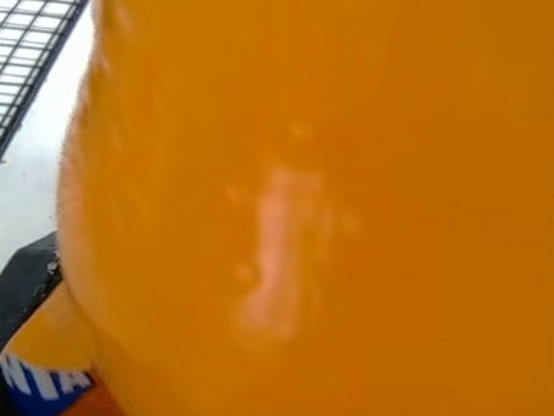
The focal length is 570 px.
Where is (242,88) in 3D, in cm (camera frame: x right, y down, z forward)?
(-0.3, -1.1, 5.3)

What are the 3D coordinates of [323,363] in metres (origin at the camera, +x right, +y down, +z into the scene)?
(0.004, 0.013, 0.049)

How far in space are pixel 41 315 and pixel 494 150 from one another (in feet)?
0.17

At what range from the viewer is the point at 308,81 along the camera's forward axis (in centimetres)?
5.4

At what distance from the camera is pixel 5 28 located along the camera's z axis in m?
0.25

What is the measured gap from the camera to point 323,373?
0.05 m

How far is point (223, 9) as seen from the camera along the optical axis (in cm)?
5.2

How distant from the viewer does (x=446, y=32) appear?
0.167 feet

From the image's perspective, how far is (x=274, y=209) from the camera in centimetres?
5.2

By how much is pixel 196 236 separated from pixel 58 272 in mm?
31

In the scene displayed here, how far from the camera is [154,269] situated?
5.4 centimetres

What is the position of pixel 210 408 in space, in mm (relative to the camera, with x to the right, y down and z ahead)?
(-6, 18, 51)

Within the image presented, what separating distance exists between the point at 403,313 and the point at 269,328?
1.2 cm

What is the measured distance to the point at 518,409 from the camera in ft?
0.16

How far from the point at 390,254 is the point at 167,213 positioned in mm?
22

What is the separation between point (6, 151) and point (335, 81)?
17.9cm

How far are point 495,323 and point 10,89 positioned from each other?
0.22 metres

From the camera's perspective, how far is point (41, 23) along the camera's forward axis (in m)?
0.26
